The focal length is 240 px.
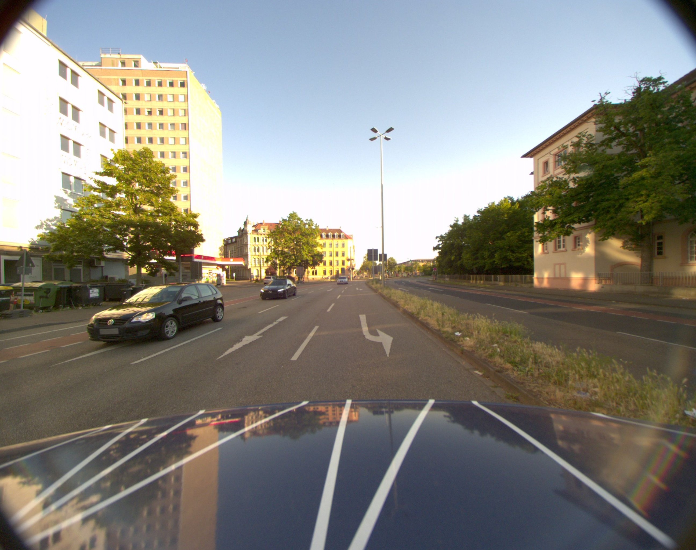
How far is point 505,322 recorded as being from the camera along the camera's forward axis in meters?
8.19

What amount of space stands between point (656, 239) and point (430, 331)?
22.7 meters

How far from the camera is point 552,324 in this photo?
25.3 feet

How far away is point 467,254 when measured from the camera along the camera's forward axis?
3368cm

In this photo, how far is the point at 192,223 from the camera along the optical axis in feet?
62.9

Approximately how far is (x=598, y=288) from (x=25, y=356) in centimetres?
2760

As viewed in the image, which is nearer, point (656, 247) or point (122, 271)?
point (656, 247)

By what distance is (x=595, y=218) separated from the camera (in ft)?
49.8

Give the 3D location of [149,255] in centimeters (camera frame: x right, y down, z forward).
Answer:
(-1524, -169, 1869)

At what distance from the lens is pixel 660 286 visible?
54.4ft

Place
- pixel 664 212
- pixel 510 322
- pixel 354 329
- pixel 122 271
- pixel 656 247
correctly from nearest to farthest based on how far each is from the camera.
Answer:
pixel 354 329 → pixel 510 322 → pixel 664 212 → pixel 656 247 → pixel 122 271

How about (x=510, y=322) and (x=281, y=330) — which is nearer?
(x=281, y=330)

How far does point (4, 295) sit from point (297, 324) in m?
13.7

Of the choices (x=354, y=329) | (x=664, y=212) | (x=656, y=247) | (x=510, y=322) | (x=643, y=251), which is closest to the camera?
(x=354, y=329)

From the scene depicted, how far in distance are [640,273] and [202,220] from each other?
6203cm

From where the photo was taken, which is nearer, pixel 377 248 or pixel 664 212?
pixel 664 212

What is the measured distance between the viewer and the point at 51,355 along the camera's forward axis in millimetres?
5832

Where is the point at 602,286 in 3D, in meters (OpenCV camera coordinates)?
(17.49, 0.61, 16.90)

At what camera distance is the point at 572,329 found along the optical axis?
23.0 ft

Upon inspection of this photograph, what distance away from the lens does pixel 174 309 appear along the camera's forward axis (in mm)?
6637

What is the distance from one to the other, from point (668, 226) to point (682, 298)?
6803 millimetres

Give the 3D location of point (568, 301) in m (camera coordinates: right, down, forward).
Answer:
(12.80, 1.38, 14.28)

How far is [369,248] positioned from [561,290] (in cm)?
3882
